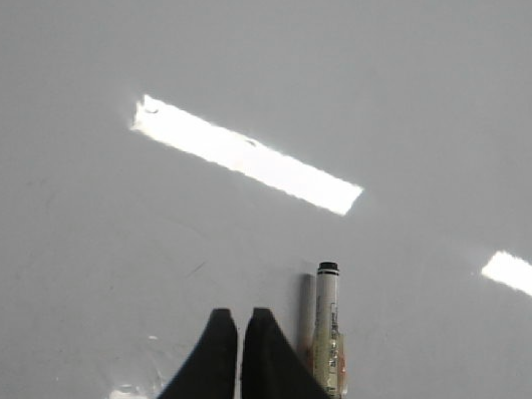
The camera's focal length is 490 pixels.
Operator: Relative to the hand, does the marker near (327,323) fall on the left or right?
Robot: Right
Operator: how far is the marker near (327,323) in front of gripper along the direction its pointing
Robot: Roughly 7.1 inches
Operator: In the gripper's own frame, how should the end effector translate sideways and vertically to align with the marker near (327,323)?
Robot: Right 2.3 inches / down 4.6 inches
